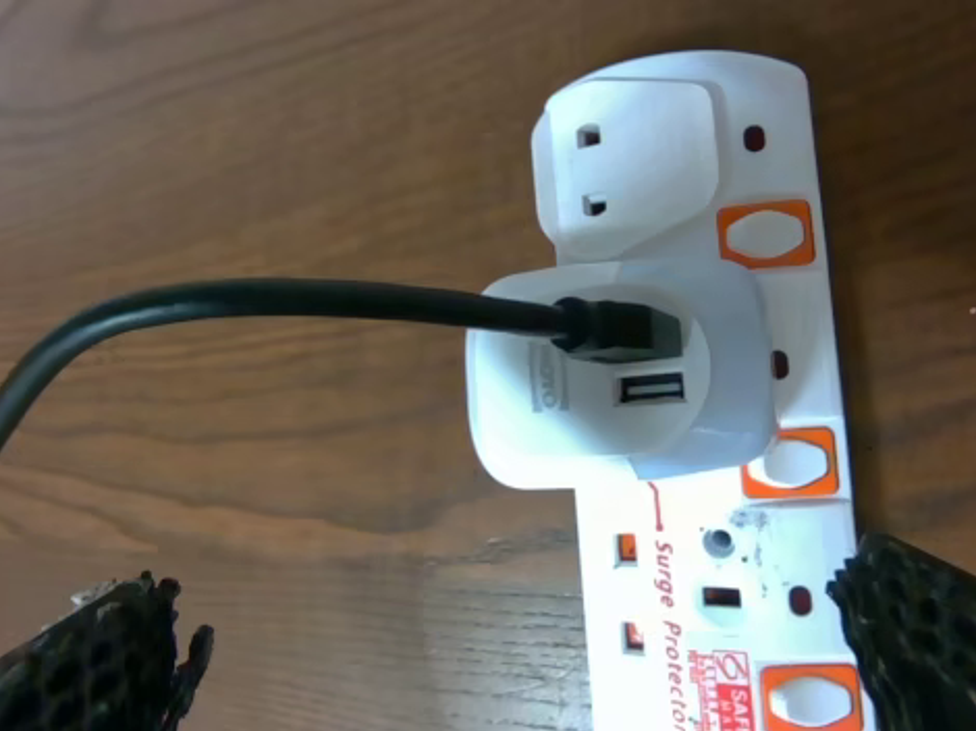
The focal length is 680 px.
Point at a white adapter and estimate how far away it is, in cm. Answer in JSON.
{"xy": [690, 439], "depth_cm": 13.3}
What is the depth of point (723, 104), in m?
0.161
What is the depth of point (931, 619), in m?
0.076
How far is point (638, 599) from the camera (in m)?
0.169
